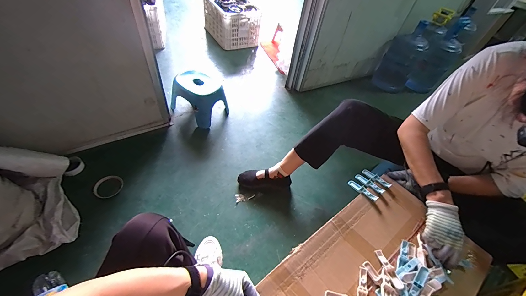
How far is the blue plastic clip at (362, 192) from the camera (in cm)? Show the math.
Edge pixels: (348, 181), (377, 199)
Actual span ≈ 10.5 cm
Span in pixels = √((377 - 348)² + (199 - 181)²) = 34 px
Focal length ≈ 230 px
Depth = focal length · actual span / span in pixels = 230 · 10.5 / 34 = 71.0 cm
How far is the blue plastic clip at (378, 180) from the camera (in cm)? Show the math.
Edge pixels: (362, 170), (390, 186)
Actual span ≈ 10.4 cm
Span in pixels = √((390 - 362)² + (186 - 170)²) = 32 px
Depth = focal length · actual span / span in pixels = 230 · 10.4 / 32 = 74.8 cm
